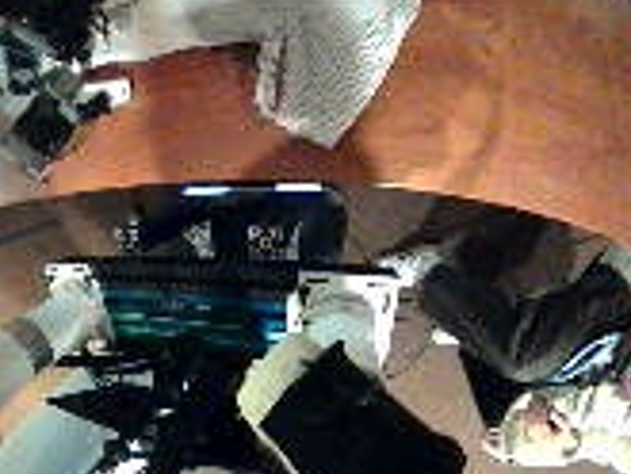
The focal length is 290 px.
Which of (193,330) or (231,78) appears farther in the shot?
(193,330)

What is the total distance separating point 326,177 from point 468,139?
0.145 metres

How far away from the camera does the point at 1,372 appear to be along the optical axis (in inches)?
7.62

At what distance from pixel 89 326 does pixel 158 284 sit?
0.543ft

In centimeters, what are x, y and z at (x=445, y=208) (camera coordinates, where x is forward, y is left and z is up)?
(103.0, -46.0, 11.3)

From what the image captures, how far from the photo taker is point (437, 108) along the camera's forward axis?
271 millimetres

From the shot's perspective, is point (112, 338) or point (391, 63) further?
point (112, 338)

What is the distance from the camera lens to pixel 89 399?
327 millimetres

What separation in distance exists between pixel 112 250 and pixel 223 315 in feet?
3.643

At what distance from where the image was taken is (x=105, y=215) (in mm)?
1116

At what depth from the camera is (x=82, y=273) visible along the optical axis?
37.9cm

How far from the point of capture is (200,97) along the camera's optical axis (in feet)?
0.905

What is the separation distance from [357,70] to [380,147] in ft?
0.238

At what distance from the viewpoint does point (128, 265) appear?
382mm

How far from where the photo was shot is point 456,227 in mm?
1046

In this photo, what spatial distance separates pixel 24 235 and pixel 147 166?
1329mm

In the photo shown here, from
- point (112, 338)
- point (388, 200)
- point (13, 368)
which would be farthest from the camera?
point (388, 200)

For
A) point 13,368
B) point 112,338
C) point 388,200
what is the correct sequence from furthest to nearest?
point 388,200 → point 112,338 → point 13,368

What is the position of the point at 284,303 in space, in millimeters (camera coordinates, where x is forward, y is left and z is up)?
(385, 40, -90)

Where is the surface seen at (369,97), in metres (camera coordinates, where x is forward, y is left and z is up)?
(0.263, -0.053, 0.127)

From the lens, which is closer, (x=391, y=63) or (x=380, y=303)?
(x=391, y=63)

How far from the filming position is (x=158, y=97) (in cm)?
27.6

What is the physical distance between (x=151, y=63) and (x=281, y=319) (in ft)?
1.178
